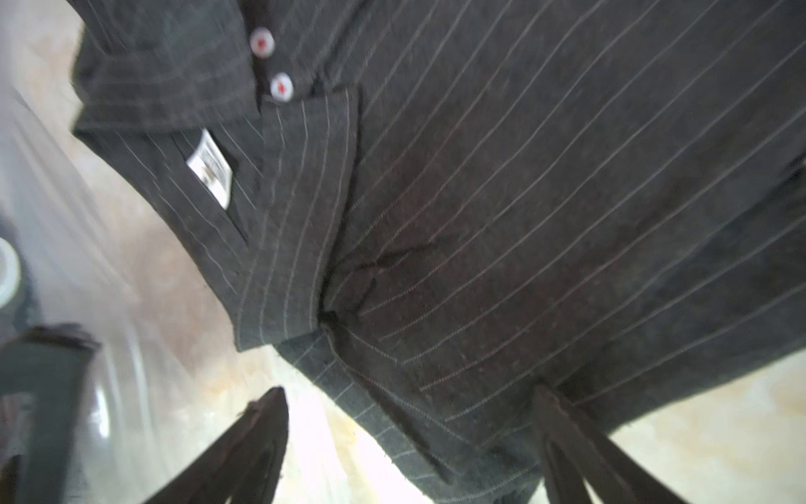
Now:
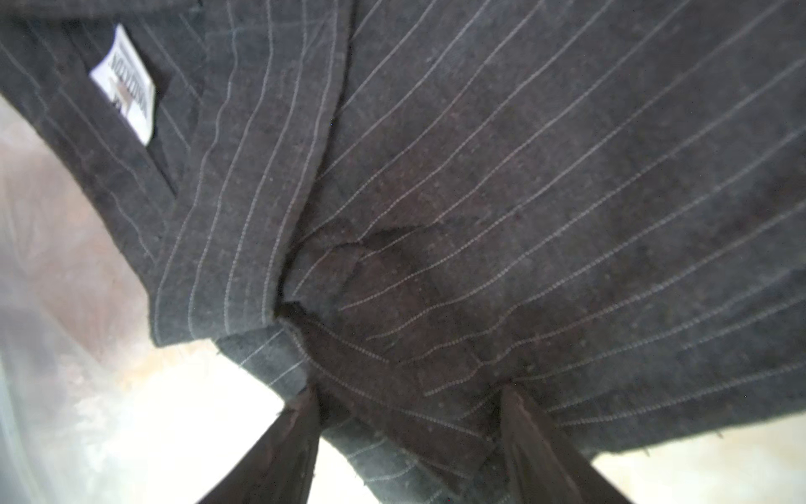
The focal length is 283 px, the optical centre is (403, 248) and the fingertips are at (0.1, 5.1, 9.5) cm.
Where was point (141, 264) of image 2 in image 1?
[224, 293]
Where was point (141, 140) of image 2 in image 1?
[222, 206]
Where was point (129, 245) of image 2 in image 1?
[215, 281]
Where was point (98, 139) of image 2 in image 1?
[194, 207]
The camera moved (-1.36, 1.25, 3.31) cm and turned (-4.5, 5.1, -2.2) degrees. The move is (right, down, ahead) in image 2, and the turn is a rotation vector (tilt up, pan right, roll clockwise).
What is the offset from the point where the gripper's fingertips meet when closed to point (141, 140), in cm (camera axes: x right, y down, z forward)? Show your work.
Same point in image 1: (222, 206)
Lens distortion: small, but non-square pixels can throw off triangulation
Estimated depth ≈ 11.8 cm
Right of the camera ≈ -11.0 cm
Down from the camera ≈ -4.2 cm
From the fingertips = (right, down, depth) − fingertips = (-11.0, -4.2, 11.8) − (0.1, 5.1, 9.5) = (-11.1, -9.3, 2.3) cm
Would the fingertips close on that exact spot? no
